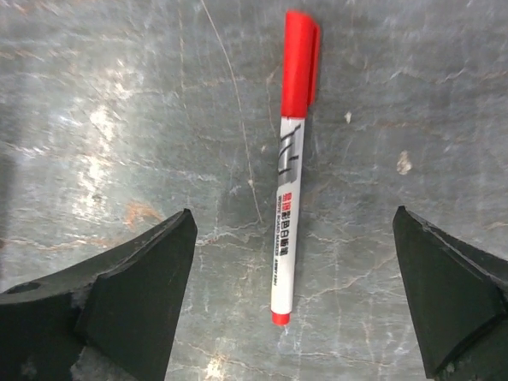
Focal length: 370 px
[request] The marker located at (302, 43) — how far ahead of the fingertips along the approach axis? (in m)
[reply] 0.053 m more.
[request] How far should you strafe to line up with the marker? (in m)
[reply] It's 0.003 m right.
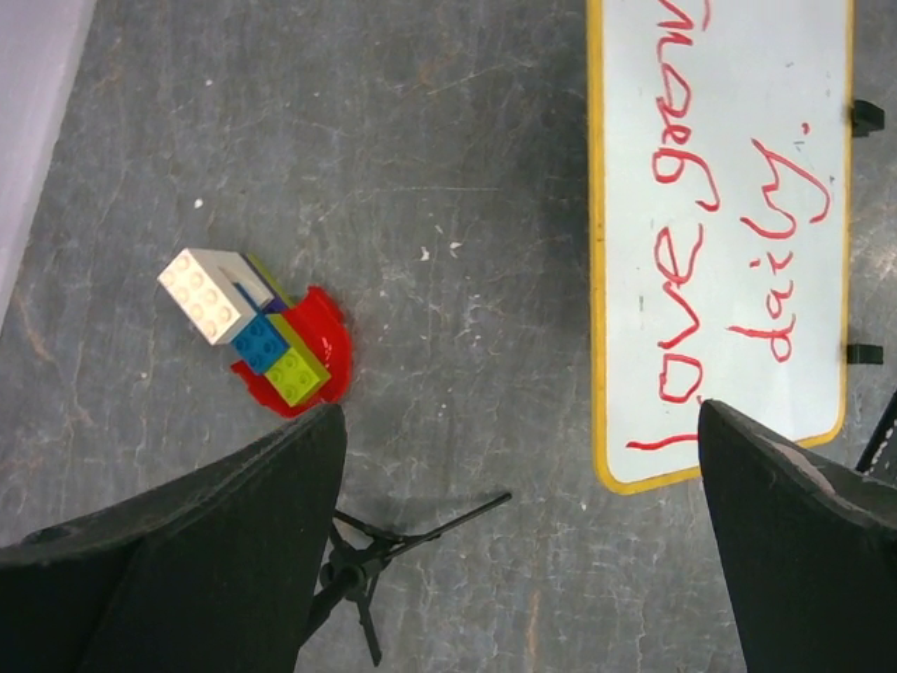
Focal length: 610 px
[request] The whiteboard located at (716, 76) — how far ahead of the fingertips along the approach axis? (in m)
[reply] 0.227 m more.
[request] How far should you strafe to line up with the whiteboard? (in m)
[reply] It's 0.103 m right.
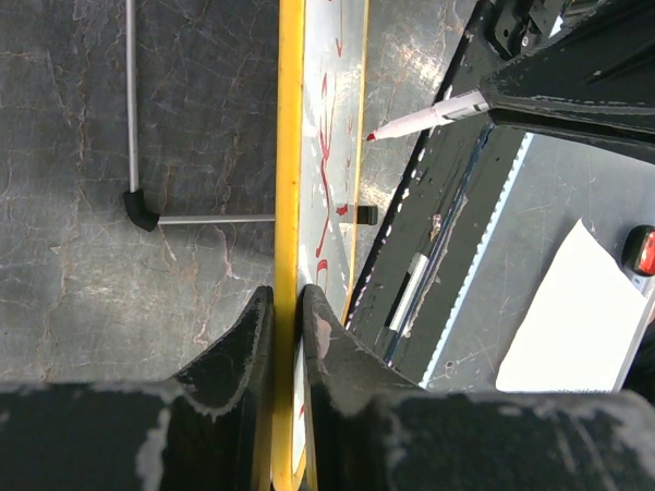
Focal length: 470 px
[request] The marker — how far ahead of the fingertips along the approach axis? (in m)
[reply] 0.087 m more.
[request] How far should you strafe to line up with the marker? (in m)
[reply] It's 0.074 m right.
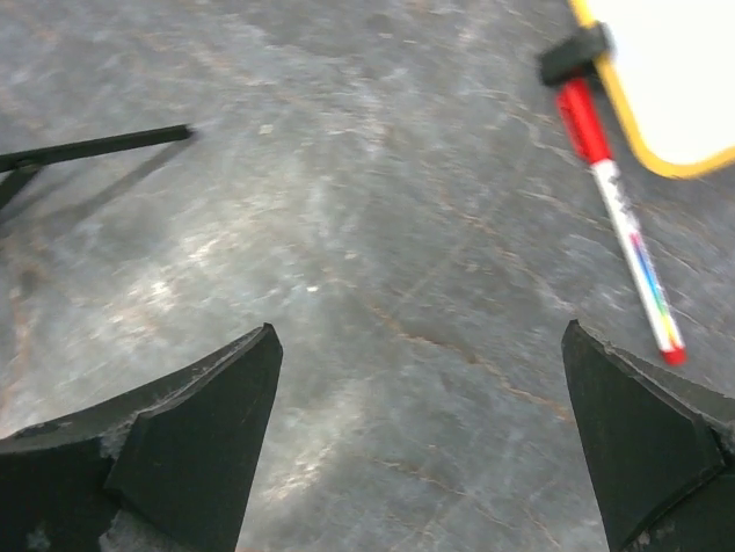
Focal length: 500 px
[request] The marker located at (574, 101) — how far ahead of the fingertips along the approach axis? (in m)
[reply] 0.132 m more.
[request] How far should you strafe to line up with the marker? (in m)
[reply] It's 0.071 m right.
